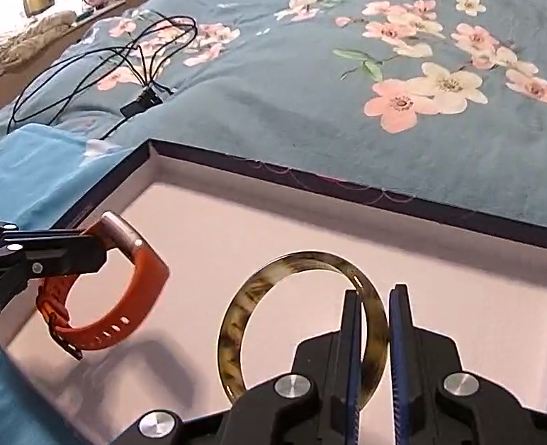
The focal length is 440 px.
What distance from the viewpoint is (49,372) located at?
0.22 meters

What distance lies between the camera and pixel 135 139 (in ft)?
1.75

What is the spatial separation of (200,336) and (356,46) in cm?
43.7

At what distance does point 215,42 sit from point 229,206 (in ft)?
2.16

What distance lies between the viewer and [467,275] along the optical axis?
0.693 ft

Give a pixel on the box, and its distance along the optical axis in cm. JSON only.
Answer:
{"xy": [440, 272], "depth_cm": 21.7}

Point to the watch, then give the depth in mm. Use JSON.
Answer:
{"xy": [149, 272], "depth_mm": 169}

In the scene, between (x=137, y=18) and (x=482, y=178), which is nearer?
(x=482, y=178)

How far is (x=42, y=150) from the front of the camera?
421 mm

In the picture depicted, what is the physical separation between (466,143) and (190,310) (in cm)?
30.5

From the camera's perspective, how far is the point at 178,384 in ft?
0.67

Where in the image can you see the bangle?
(231, 329)

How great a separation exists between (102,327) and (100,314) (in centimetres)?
9.2

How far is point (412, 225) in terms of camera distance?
0.23 meters

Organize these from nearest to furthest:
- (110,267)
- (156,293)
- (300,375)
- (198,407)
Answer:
(300,375)
(156,293)
(198,407)
(110,267)

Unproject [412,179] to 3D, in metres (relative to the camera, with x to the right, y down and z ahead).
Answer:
(0.129, -0.039, 0.389)

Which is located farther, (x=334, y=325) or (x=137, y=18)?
(x=137, y=18)

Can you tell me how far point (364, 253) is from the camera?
0.778 ft

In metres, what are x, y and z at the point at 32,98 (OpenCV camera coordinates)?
(-0.550, -0.256, 0.837)

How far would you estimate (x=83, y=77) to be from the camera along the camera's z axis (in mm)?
815
